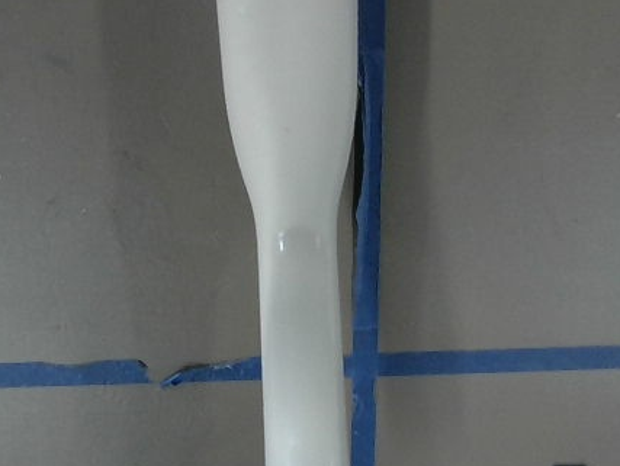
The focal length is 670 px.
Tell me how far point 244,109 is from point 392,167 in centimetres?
7.8

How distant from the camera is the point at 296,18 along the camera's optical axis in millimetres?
179

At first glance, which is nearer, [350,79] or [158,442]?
[350,79]

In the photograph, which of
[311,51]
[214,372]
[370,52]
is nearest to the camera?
[311,51]

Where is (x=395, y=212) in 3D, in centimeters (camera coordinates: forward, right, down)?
(24.9, 3.1, -0.7)

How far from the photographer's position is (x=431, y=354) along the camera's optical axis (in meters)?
0.262

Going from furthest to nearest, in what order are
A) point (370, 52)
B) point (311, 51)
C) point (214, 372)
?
point (214, 372)
point (370, 52)
point (311, 51)

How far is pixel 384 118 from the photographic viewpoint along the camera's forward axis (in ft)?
0.790

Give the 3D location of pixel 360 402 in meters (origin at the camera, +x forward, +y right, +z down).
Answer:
(0.264, 0.020, 0.067)

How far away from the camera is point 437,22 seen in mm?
235

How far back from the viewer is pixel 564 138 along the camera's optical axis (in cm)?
24.9

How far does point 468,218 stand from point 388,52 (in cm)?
6.7

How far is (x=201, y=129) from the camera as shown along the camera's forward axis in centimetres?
23.7

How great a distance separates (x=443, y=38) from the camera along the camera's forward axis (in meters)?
0.237

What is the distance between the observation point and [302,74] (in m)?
0.181

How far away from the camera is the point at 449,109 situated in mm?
242

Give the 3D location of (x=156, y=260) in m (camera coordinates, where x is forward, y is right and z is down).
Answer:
(0.245, -0.056, 0.010)

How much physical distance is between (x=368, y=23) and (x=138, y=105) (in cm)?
8.4

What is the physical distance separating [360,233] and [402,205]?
0.018m

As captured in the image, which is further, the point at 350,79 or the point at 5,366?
the point at 5,366

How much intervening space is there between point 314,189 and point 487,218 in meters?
0.093

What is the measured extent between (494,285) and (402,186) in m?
0.053

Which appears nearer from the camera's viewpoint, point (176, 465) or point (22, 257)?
point (22, 257)
